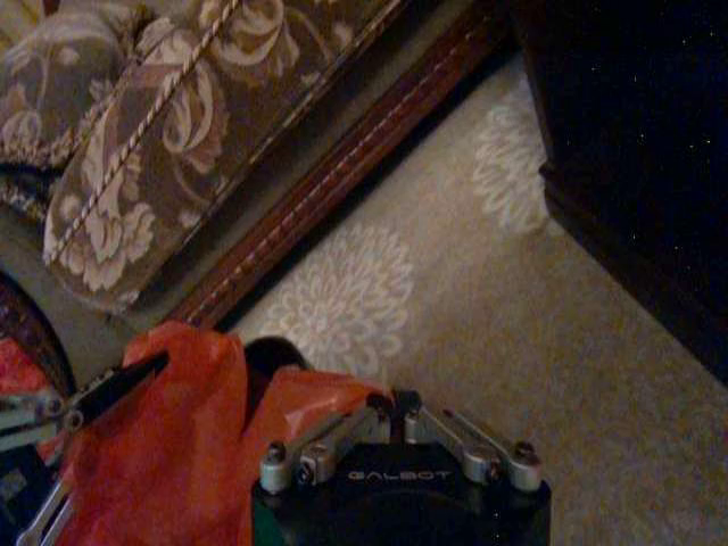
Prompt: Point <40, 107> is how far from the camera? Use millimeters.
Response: 723 mm from the camera.

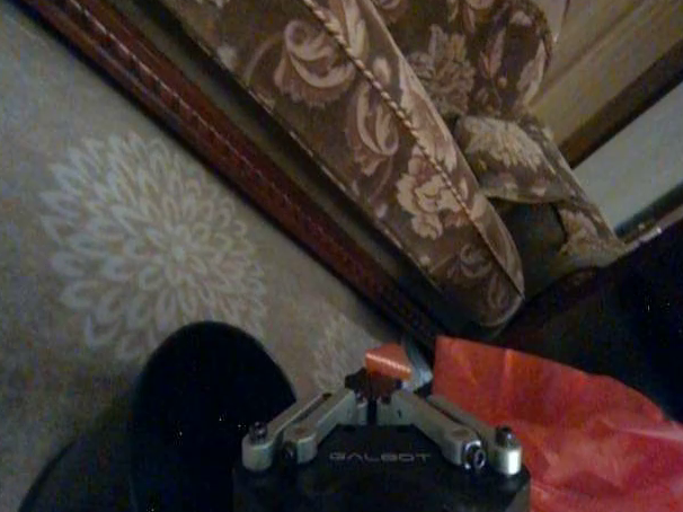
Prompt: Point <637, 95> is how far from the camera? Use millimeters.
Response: 2488 mm from the camera.

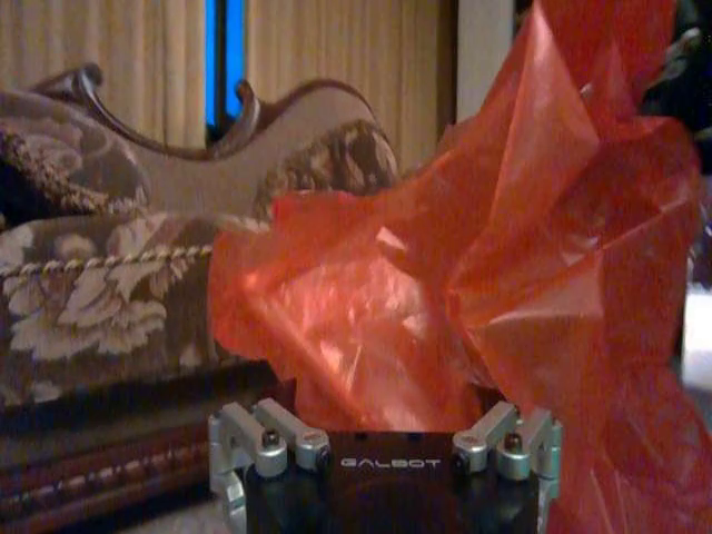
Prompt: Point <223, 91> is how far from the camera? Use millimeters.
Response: 2272 mm from the camera.

